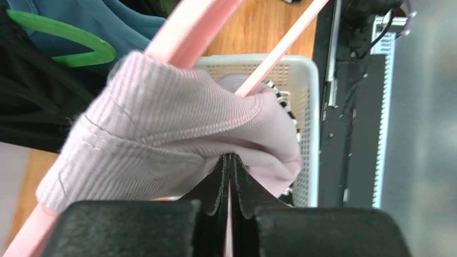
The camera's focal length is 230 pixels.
Q: Identify whether the white basket near 294,76 is left or right of the gripper in the image.
A. right
B. left
A: A
Q: The fabric near 164,120, left or right of the fingertips, and how much?
A. left 1.1 inches
B. right 1.1 inches
A: A
Q: Sideways adjustment for the cloth near 45,97?
A. left 6.8 inches
B. right 6.8 inches
A: A
Q: 1 inch forward along the gripper axis — would that still leave it short of the cloth near 45,97?
A. No
B. Yes
A: B
Q: How far forward, along the gripper's axis, is the white basket near 294,76 from the tips of the jaws?
A. 11.9 inches
B. 23.7 inches
C. 16.8 inches
D. 33.5 inches
A: A
